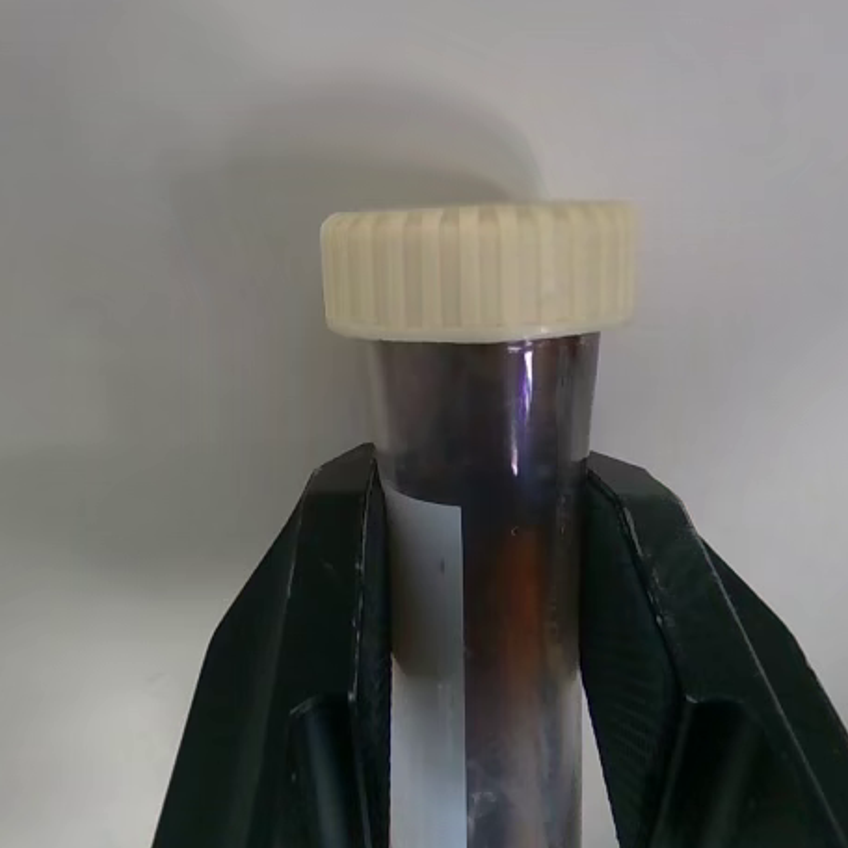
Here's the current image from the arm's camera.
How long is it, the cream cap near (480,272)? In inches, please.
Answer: ~1.3in
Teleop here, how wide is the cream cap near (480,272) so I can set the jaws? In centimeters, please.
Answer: ~1.3cm
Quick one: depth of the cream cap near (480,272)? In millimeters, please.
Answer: ~68mm
